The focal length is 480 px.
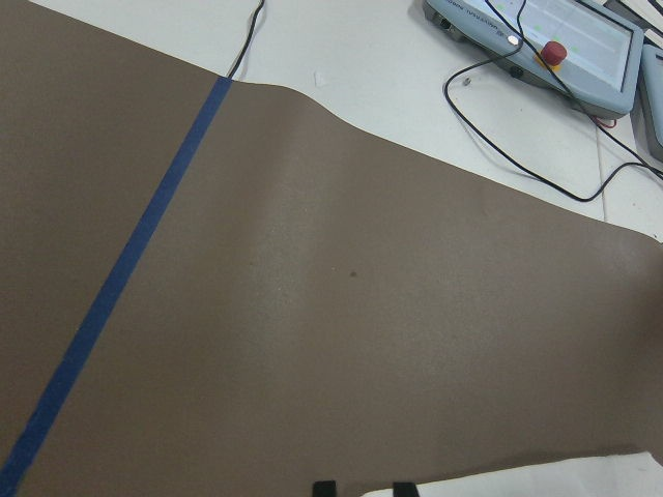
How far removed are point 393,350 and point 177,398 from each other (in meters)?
0.118

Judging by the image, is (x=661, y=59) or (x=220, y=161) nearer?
(x=220, y=161)

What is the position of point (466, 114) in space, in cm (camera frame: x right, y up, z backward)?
(15.6, 15.9, -56.0)

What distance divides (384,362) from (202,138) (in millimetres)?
179

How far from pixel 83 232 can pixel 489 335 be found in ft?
0.788

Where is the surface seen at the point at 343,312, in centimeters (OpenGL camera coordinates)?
(0.6, -3.5, -27.6)

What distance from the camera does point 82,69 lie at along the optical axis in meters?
0.305

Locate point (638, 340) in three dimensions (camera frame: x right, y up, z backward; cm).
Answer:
(20.9, -6.1, -32.8)

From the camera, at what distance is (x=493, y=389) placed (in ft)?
0.916

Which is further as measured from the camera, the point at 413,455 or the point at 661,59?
the point at 661,59

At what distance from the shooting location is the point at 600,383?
0.302 meters

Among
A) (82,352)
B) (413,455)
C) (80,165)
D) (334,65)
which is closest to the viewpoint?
(82,352)

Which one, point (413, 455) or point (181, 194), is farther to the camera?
point (181, 194)

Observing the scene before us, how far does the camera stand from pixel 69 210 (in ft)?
0.850

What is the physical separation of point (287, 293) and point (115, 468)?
117 millimetres

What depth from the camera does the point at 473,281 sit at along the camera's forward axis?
1.026 feet

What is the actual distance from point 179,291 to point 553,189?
1.449 ft

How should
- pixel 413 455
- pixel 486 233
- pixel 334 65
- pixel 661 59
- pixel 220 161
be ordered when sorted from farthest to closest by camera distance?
pixel 661 59
pixel 334 65
pixel 486 233
pixel 220 161
pixel 413 455

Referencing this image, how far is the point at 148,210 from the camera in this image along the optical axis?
272 millimetres

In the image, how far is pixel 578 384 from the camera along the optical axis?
29.7 cm

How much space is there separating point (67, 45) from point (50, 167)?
0.323ft

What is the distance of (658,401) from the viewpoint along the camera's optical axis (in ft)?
1.011

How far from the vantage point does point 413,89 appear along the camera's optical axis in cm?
55.5
